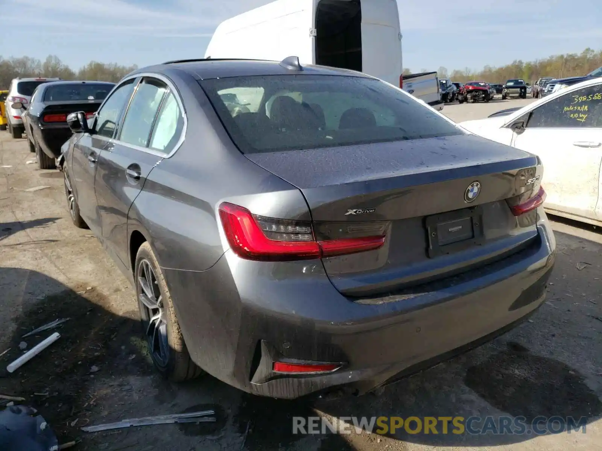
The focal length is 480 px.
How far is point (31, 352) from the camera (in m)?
2.959
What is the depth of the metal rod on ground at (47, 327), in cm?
332.6
